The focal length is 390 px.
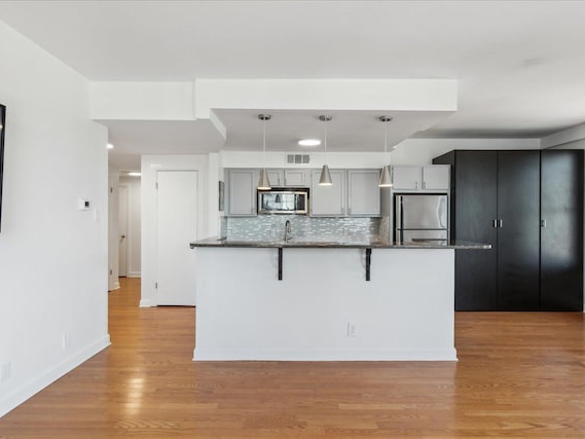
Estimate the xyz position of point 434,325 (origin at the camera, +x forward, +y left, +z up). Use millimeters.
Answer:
(3511, -1263, -943)

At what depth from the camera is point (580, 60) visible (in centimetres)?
303

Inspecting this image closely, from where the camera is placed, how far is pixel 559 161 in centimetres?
527

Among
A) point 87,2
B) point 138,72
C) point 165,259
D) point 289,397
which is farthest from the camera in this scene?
point 165,259

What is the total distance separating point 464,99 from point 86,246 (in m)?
3.85

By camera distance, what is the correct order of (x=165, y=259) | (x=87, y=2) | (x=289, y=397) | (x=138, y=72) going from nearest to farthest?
(x=87, y=2), (x=289, y=397), (x=138, y=72), (x=165, y=259)

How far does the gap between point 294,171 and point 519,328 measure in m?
3.55

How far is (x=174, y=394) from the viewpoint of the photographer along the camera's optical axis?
2.76 metres

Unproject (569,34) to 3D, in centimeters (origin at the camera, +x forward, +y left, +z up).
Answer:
(261, -183, 122)

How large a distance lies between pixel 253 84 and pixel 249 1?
47.6 inches

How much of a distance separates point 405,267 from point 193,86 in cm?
246

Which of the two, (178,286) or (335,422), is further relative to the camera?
(178,286)

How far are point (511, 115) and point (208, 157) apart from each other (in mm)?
3868

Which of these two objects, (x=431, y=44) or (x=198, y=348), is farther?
(x=198, y=348)

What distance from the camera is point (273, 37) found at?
261 cm

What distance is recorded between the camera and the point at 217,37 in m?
2.62

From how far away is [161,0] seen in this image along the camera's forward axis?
219 centimetres

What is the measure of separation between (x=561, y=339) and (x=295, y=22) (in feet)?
13.2

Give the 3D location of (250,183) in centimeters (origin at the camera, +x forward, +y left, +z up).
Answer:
(593, 64, 54)

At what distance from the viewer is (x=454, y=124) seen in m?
5.08

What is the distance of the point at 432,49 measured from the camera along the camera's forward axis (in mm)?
2811

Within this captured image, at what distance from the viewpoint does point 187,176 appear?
5.54m

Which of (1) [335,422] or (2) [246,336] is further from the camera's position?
(2) [246,336]
